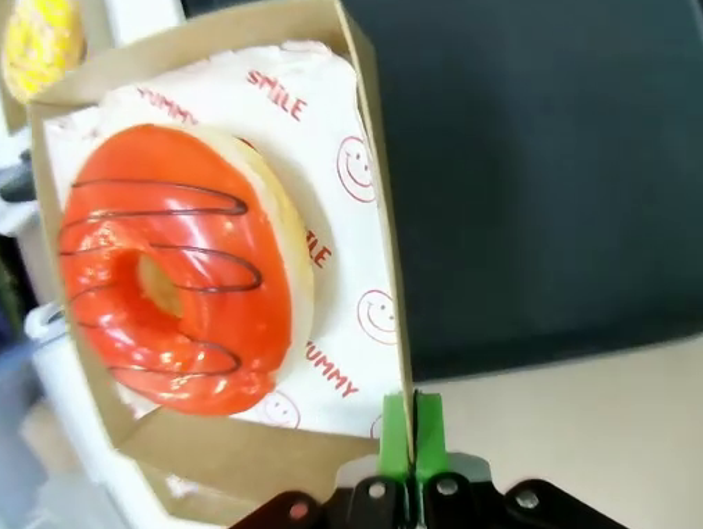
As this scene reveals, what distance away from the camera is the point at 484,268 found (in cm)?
24.7

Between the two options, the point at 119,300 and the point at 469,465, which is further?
the point at 119,300

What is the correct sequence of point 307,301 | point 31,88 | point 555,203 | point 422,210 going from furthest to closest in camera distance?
point 31,88 → point 422,210 → point 555,203 → point 307,301

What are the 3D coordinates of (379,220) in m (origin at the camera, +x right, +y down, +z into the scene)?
(0.007, -0.012, 0.132)

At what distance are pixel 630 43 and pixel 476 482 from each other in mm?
199

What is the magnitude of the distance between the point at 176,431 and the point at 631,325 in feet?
0.701

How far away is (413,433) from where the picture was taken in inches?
4.72

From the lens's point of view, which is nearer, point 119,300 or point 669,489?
point 119,300

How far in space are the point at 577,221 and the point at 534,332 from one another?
61 mm

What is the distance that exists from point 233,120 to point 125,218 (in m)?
0.040

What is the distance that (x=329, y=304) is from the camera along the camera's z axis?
0.146m

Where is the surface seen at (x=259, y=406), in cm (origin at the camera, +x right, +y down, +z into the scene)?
(-3.3, 5.0, 17.3)

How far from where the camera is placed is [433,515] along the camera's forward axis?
8.8 cm

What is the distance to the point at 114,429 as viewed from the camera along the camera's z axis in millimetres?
179

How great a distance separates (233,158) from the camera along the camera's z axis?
0.122 metres

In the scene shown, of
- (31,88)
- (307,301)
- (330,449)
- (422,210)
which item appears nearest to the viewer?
(307,301)

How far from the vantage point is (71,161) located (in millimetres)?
158

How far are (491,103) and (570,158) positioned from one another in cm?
4.5

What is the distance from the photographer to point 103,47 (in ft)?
0.956

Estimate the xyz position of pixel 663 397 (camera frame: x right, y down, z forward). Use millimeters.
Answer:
(163, 69, 222)

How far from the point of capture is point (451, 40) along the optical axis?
0.222m

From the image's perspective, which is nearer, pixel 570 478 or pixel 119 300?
pixel 119 300

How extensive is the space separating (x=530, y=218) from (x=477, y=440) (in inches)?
5.20
